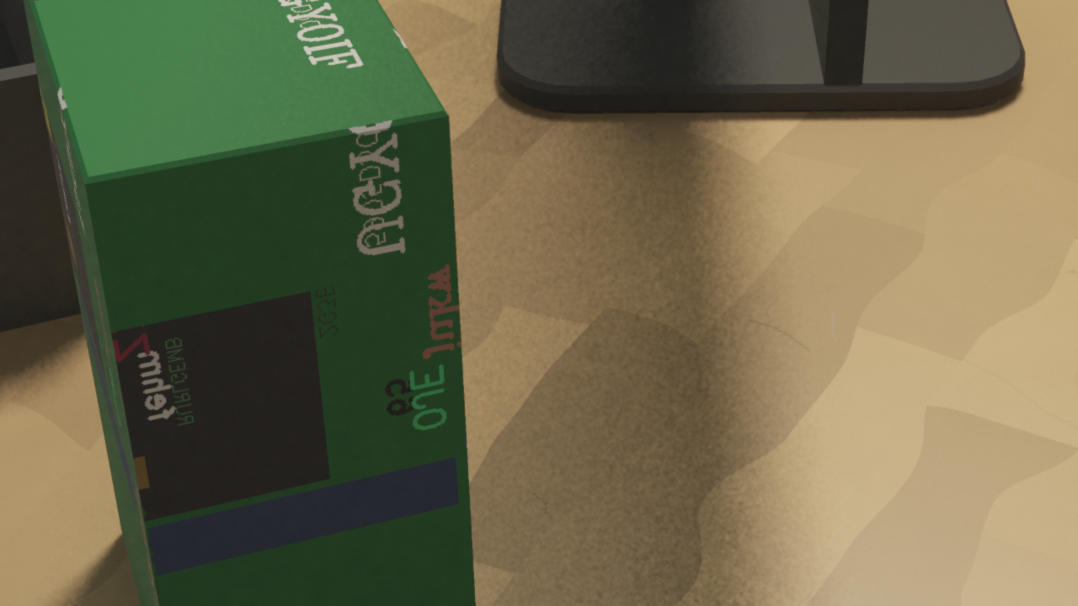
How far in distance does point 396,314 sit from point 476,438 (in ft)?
0.507

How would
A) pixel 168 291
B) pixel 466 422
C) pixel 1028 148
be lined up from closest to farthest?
pixel 168 291 → pixel 466 422 → pixel 1028 148

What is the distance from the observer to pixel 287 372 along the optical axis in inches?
14.42

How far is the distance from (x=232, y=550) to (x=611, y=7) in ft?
1.134

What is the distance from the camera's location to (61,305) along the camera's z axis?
0.563 m

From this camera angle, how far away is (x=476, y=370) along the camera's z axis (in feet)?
1.775

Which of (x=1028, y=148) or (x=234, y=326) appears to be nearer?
(x=234, y=326)

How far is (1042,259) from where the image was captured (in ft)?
1.895

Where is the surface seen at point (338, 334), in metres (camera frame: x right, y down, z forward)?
(-0.036, 0.006, 0.365)

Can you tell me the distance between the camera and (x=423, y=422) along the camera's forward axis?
38.3cm

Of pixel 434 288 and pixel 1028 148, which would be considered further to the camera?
pixel 1028 148

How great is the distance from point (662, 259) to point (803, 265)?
0.040m

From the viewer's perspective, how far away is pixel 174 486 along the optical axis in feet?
1.220

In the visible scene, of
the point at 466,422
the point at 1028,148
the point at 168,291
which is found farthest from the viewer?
the point at 1028,148

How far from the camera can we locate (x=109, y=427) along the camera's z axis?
0.438 metres

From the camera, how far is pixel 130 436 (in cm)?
36.3

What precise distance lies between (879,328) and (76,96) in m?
0.265

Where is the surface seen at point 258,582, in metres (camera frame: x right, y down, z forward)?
(-0.053, 0.053, 0.391)

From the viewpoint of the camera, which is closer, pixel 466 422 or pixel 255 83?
pixel 255 83

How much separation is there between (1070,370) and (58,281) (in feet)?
0.889

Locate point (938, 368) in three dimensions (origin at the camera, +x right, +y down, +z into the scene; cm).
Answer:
(10.4, 1.7, 53.8)

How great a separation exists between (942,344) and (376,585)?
0.205m

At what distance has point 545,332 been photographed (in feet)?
1.818
